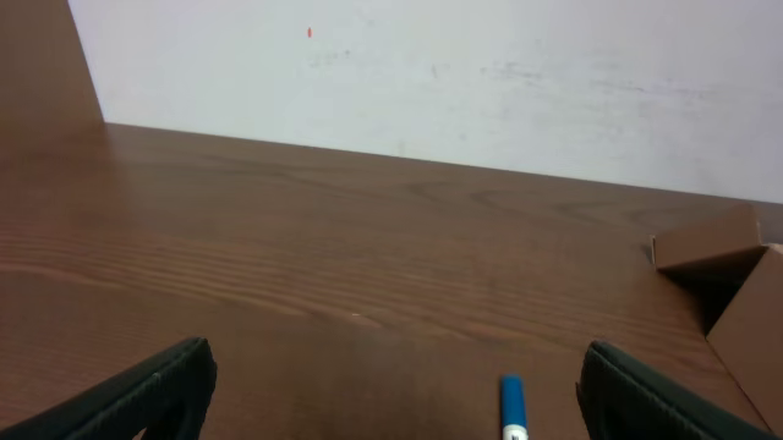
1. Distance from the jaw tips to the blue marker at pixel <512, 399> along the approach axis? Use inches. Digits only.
4.6
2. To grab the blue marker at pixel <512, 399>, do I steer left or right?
right
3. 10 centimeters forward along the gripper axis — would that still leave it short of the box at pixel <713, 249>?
Yes.
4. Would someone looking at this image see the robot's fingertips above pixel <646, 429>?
Yes.
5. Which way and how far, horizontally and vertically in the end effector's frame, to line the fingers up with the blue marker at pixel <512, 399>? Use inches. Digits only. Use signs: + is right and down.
[+3.1, +6.0]
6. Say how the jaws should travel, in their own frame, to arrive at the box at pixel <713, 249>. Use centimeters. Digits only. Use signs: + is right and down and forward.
[+27.9, +10.1, +22.7]
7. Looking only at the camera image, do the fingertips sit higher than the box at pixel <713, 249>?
No.
